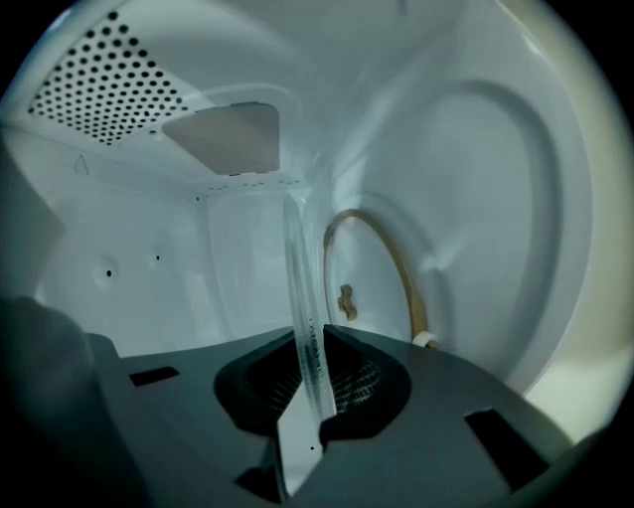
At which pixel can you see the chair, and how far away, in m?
I can't tell, because I don't see any chair.
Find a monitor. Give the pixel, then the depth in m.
I can't answer that: there isn't a monitor in the photo.
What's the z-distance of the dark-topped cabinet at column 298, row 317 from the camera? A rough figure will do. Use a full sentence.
This photo doesn't show any dark-topped cabinet.
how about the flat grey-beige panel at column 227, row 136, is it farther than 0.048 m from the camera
yes
